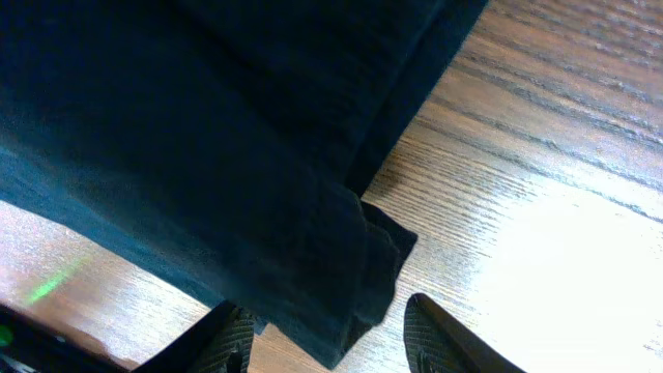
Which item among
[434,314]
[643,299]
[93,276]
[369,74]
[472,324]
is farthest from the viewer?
[93,276]

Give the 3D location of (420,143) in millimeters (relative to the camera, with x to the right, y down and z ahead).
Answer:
(32, -15, 118)

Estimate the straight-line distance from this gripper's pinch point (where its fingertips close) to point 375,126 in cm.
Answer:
5.7

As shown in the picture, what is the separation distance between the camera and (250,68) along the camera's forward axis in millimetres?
102

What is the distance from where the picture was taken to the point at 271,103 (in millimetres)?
105

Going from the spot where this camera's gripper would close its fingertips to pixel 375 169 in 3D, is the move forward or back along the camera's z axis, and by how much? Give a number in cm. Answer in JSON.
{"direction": "forward", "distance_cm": 2.2}

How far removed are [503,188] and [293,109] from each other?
0.077 meters

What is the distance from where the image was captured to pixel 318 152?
0.106 metres

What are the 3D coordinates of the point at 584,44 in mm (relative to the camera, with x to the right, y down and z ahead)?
(69, -38, 90)

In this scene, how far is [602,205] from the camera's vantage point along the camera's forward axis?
0.109m

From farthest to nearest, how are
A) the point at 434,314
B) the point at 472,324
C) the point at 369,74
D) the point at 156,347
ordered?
1. the point at 156,347
2. the point at 472,324
3. the point at 369,74
4. the point at 434,314

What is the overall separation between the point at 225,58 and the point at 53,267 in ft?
0.847

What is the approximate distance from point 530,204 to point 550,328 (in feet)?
0.206

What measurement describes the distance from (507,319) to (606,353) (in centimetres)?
4.0

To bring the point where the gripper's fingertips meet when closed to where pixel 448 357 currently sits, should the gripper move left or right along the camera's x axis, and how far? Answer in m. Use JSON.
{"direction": "right", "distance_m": 0.023}

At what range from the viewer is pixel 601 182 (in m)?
0.106

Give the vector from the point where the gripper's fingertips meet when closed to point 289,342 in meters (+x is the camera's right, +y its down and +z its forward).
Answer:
(-0.024, 0.062, 0.111)

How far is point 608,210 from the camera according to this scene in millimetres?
109

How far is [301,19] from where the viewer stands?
96mm

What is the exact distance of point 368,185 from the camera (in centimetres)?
12.0

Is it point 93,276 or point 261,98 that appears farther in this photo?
point 93,276

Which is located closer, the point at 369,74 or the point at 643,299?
the point at 369,74

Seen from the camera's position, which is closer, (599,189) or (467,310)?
(599,189)

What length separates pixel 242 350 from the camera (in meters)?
0.088

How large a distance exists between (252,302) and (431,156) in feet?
0.264

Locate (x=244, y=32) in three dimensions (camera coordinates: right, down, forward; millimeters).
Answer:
(-25, -45, 100)

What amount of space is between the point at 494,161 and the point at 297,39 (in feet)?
0.246
